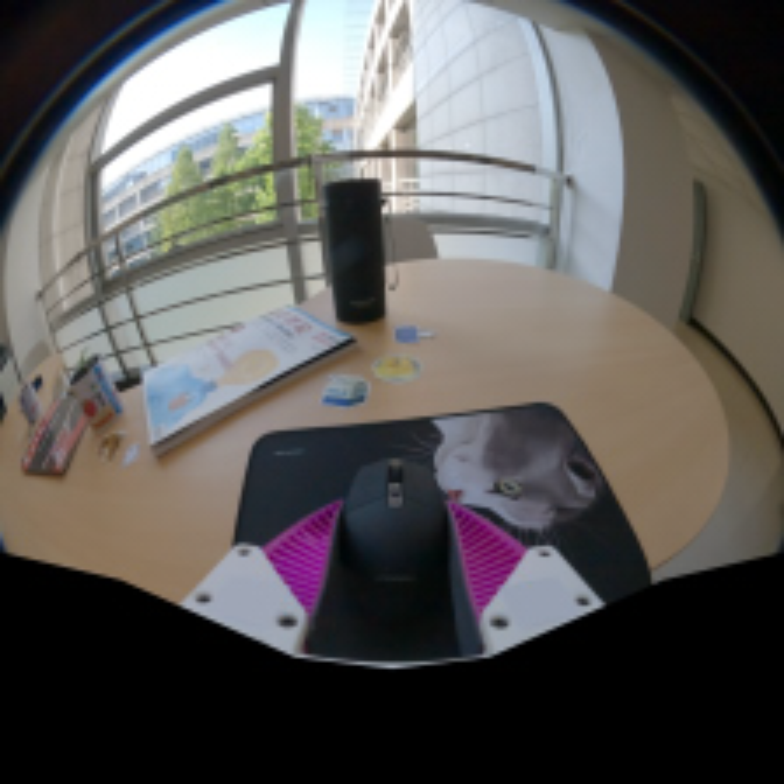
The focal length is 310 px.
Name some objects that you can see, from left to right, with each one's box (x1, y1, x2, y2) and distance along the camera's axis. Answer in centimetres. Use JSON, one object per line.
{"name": "thick paperback book", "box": [144, 308, 357, 455], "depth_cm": 34.9}
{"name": "cat mouse pad", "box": [234, 402, 651, 602], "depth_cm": 22.8}
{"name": "black cylindrical speaker", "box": [326, 178, 385, 322], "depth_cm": 38.9}
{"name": "yellow round sticker", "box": [371, 354, 420, 382], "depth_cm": 34.8}
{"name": "blue sticker", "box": [396, 326, 420, 343], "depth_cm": 41.3}

